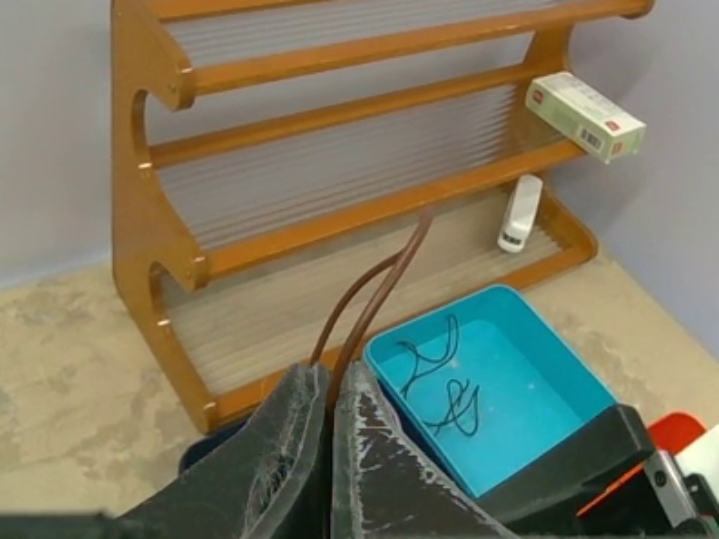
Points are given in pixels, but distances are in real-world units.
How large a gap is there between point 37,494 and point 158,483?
0.089m

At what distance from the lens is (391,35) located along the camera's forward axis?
0.584 meters

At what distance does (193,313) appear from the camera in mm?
735

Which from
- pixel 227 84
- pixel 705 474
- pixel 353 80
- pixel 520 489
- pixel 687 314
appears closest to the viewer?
pixel 705 474

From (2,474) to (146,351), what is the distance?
0.503 ft

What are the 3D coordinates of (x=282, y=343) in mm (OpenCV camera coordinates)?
(-72, 69, 735)

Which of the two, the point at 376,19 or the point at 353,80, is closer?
the point at 376,19

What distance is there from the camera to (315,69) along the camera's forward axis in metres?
0.540

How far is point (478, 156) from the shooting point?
3.040 feet

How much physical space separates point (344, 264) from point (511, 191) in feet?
0.865

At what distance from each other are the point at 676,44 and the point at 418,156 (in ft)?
0.983

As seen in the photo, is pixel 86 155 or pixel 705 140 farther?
pixel 705 140

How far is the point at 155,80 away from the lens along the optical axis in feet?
1.678

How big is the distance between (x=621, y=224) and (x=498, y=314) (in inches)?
10.02

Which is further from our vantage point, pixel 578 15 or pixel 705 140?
pixel 705 140

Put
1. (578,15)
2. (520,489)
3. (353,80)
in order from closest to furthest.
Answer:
(520,489), (578,15), (353,80)

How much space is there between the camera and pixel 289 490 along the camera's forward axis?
0.085 meters

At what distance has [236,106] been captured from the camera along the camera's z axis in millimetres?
681

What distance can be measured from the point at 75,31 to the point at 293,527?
1.886 ft

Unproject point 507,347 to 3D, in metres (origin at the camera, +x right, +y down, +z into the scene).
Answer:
(0.149, 0.078, 0.786)

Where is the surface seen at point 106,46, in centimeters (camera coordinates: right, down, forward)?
(-19.4, -17.1, 59.7)

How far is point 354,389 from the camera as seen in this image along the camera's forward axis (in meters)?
0.124

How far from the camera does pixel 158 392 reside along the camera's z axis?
2.204ft
